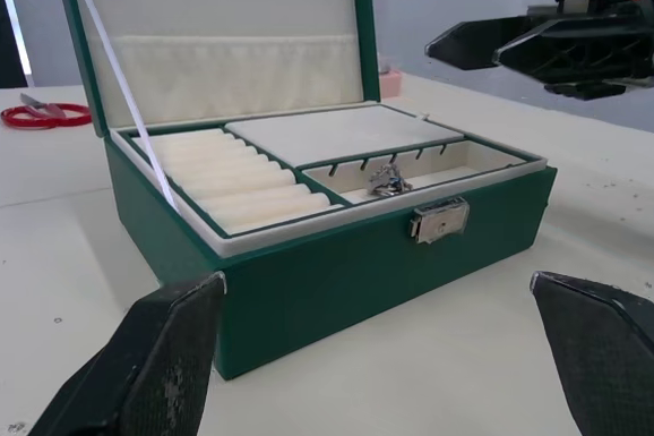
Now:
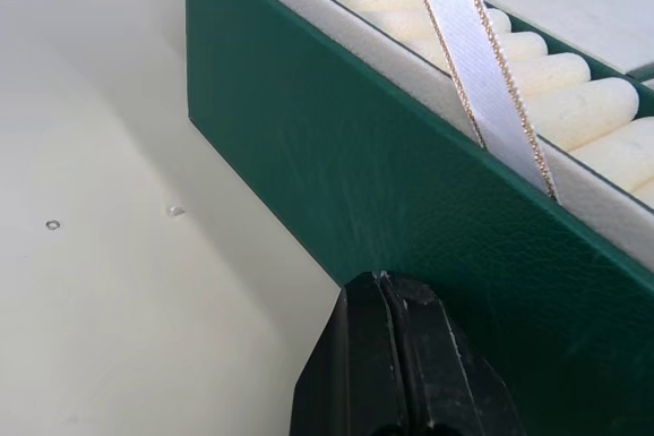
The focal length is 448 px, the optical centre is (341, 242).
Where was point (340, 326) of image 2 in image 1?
on the gripper
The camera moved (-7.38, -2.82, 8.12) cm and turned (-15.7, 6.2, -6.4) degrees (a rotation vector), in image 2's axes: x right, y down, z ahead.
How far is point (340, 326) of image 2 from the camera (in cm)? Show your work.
In image 1: it moves with the camera, so can't triangulate
Depth ≈ 6.6 cm
